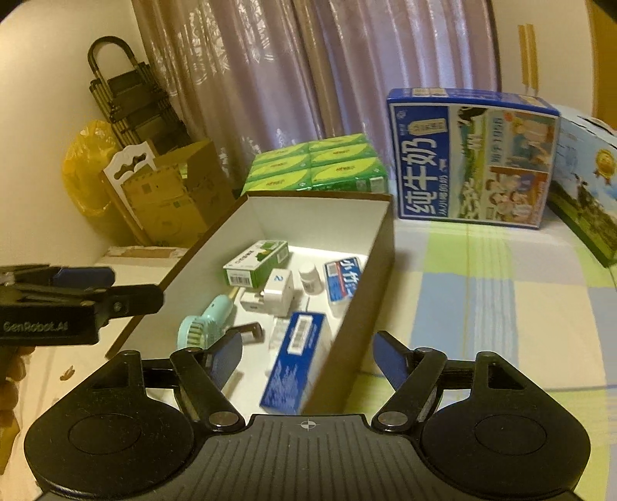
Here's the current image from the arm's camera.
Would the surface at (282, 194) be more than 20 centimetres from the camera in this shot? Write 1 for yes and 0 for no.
1
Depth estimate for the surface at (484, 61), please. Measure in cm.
85
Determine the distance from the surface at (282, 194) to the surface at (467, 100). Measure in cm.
32
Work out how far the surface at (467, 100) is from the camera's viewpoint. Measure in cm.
32
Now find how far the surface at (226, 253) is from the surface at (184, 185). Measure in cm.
70
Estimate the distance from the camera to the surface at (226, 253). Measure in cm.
45
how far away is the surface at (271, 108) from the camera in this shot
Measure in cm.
138
